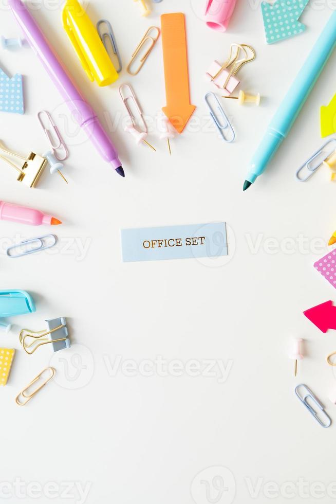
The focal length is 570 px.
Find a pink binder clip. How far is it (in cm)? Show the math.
Location: (230, 68)
Endpoints: (216, 86), (247, 45)
Apparent span = √((247 - 216)² + (86 - 45)²) = 51 px
Real span ≈ 2.7 cm
Depth = focal length · real span / apparent span = 570 · 2.7 / 51 = 30.2 cm
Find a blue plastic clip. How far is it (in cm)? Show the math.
Location: (218, 120)
Endpoints: (207, 92), (231, 142)
Apparent span = √((231 - 207)² + (142 - 92)²) = 55 px
Real span ≈ 2.9 cm
Depth = focal length · real span / apparent span = 570 · 2.9 / 55 = 30.1 cm
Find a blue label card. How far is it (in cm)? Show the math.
Location: (173, 241)
Endpoints: (121, 246), (226, 238)
Apparent span = √((226 - 121)² + (246 - 238)²) = 105 px
Real span ≈ 5.7 cm
Depth = focal length · real span / apparent span = 570 · 5.7 / 105 = 30.9 cm
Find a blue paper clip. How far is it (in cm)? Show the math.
Location: (111, 39)
Endpoints: (100, 19), (120, 71)
Apparent span = √((120 - 100)² + (71 - 19)²) = 56 px
Real span ≈ 2.9 cm
Depth = focal length · real span / apparent span = 570 · 2.9 / 56 = 29.5 cm
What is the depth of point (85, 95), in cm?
30.2
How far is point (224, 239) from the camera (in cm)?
30.5
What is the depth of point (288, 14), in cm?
29.2
